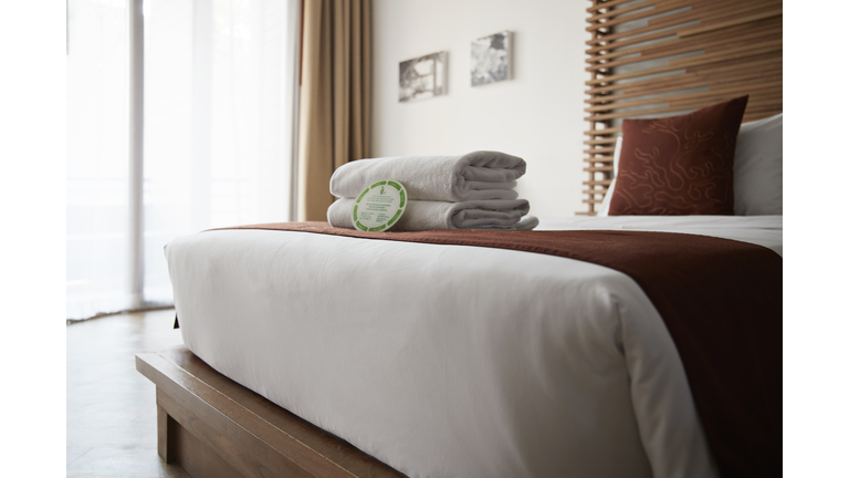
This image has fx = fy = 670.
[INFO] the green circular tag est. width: 0.12 metres
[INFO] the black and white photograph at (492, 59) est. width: 0.27 metres
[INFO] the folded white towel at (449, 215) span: 0.41 metres
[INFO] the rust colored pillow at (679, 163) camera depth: 1.92 metres
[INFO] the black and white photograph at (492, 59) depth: 3.18 metres
